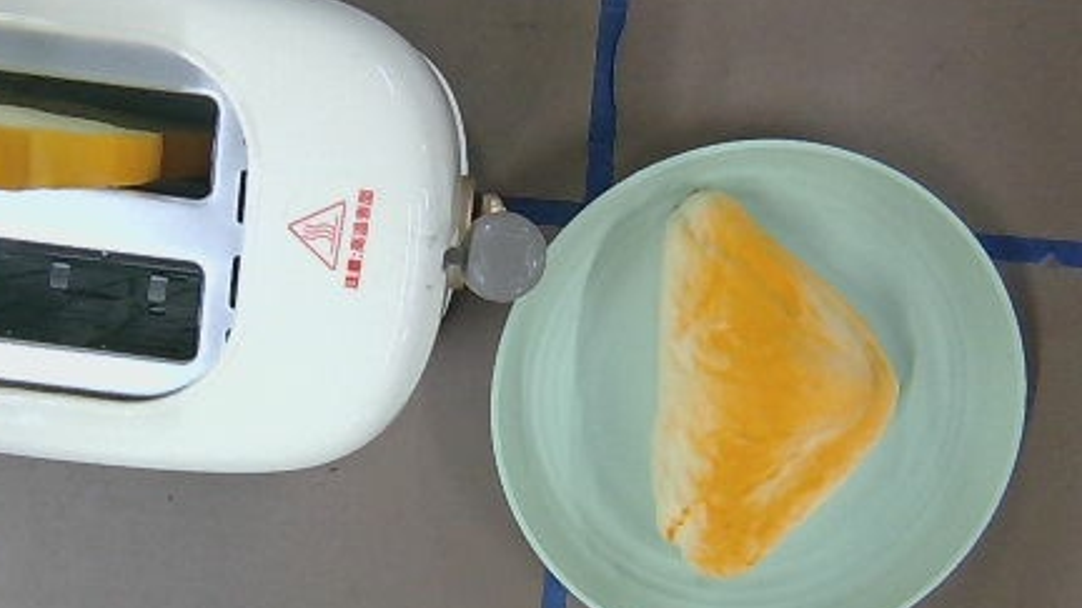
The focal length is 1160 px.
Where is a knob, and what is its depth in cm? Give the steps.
Location: (507, 258)
Opposite edges: (495, 300), (515, 215)
Size in pixels = sqrt((515 - 495)**2 + (300 - 215)**2) = 87 px
Actual size ~ 2.4 cm
Depth = focal length * actual size / size in pixels = 1160 * 2.4 / 87 = 32.0 cm
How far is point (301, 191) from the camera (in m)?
0.287
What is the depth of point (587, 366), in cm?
44.6
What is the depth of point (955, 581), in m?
0.466
